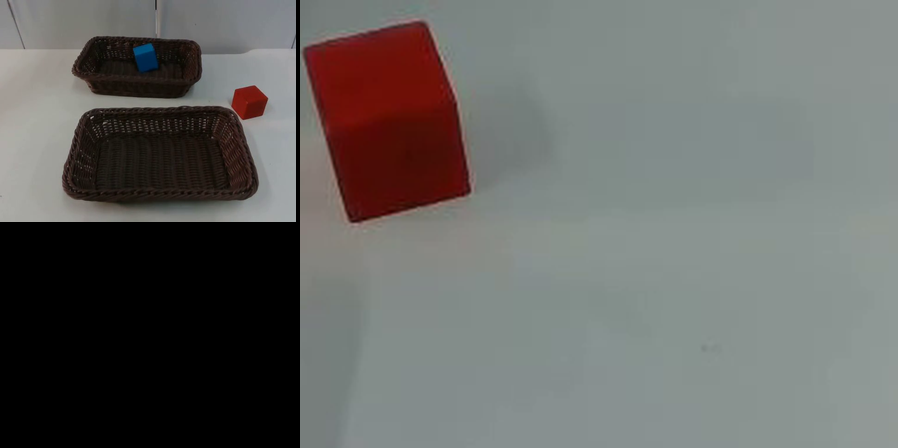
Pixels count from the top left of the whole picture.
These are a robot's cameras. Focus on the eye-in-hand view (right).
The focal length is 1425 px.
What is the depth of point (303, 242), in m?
0.54
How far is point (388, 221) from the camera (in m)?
0.55
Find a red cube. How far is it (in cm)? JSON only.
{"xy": [388, 121], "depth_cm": 51.4}
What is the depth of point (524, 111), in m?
0.58
